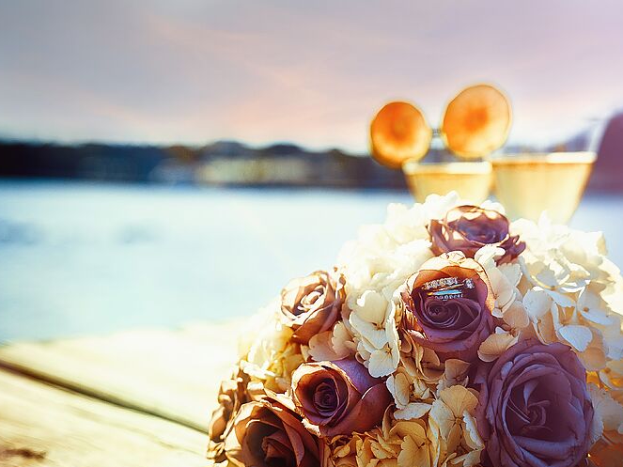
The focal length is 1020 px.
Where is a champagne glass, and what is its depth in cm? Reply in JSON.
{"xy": [547, 175], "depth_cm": 74.0}
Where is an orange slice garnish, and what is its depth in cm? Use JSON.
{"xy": [476, 121], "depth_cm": 70.5}
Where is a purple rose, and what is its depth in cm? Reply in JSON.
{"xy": [535, 412], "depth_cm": 51.7}
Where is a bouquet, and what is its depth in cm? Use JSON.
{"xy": [453, 389], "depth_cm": 51.8}
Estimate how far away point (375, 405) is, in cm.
52.8
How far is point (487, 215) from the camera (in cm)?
56.6
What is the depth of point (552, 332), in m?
0.54
